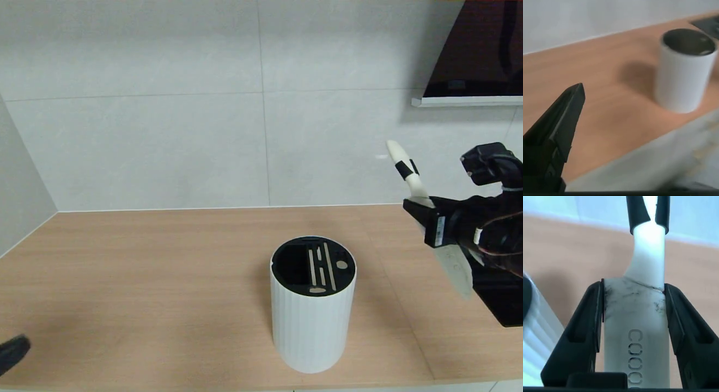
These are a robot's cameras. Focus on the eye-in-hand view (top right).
Prompt: the holder seen at (682, 77) how wide
Response: About 14.3 cm.

Prompt: Depth to the holder seen at (682, 77), please.
Response: About 47.9 cm.

Prompt: Report the longest visible dimension of the holder seen at (682, 77).
Response: About 24.8 cm.

